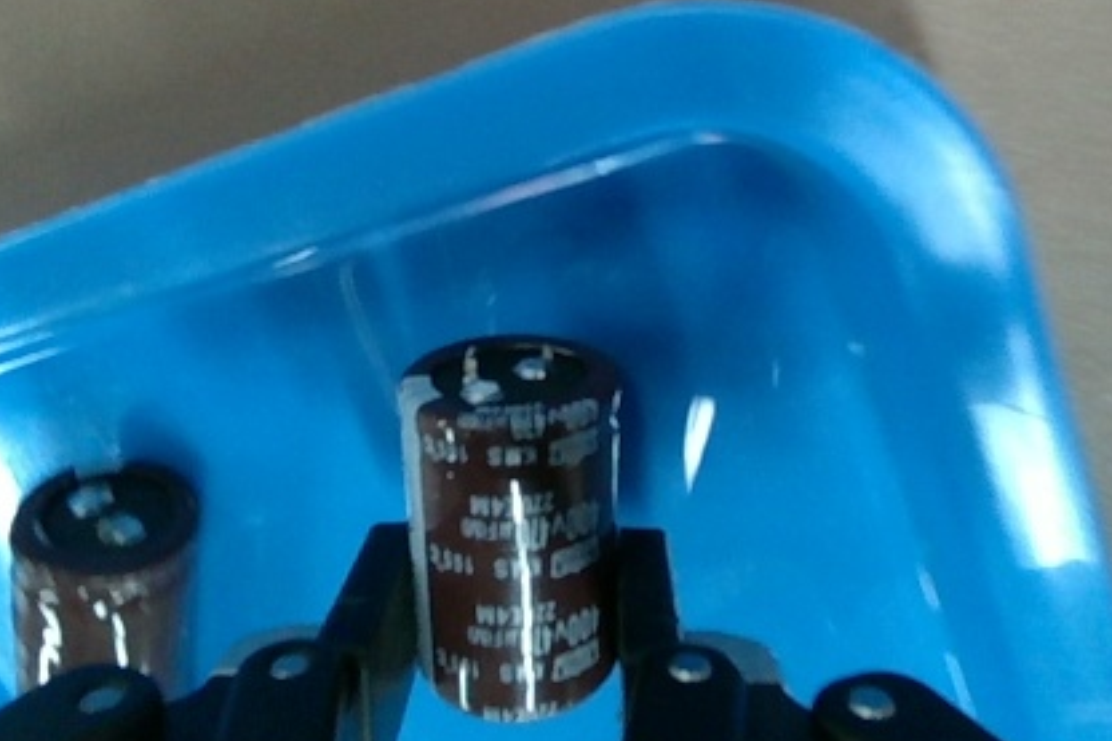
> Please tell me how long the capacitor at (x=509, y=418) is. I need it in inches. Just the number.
2.0
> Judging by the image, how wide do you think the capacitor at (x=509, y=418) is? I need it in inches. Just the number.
1.1
